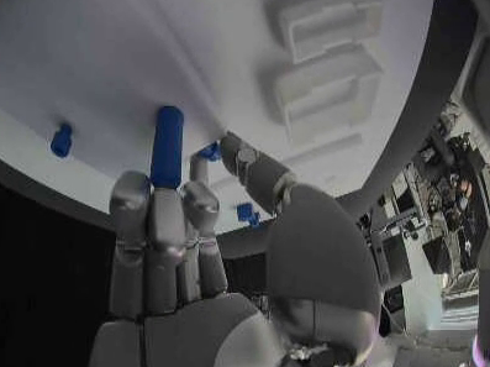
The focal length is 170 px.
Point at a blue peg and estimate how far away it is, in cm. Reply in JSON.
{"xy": [167, 145], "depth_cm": 8.1}
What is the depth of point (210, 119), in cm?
10.6
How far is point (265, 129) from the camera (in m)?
0.130
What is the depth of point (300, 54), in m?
0.072
